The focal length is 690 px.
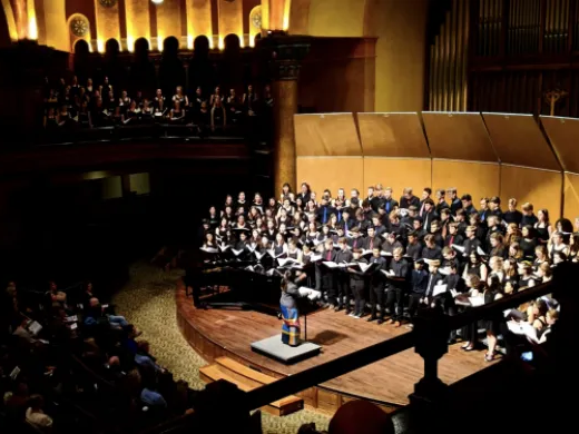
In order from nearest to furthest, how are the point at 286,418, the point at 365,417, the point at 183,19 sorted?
the point at 365,417
the point at 286,418
the point at 183,19

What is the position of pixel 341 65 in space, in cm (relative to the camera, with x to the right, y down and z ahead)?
(129, -380, 1732)

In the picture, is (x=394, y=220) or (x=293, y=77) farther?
(x=293, y=77)

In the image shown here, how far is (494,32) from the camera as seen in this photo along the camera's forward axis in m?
15.3

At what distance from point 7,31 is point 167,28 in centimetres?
421

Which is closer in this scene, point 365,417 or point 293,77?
point 365,417

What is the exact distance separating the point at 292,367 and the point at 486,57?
30.0 ft

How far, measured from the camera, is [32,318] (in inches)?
380

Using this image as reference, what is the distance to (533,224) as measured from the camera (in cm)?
1108

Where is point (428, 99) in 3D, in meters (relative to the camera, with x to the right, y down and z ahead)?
(3.49, -2.96, 17.45)

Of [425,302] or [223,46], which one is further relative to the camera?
[223,46]

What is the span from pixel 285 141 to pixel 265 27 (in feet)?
8.73

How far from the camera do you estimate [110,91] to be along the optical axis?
17.7 meters

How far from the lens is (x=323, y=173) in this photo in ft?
55.8

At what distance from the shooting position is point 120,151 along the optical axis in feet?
55.0

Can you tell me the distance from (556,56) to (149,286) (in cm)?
962

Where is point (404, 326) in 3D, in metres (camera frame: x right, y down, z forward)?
(1.89, 1.80, 11.36)

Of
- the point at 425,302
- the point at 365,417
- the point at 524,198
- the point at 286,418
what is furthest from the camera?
the point at 524,198

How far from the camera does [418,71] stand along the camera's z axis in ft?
56.9

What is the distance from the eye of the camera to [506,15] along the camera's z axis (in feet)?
49.0

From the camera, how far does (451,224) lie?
11124 mm

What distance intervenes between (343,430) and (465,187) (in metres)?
12.7

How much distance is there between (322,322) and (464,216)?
3.03 metres
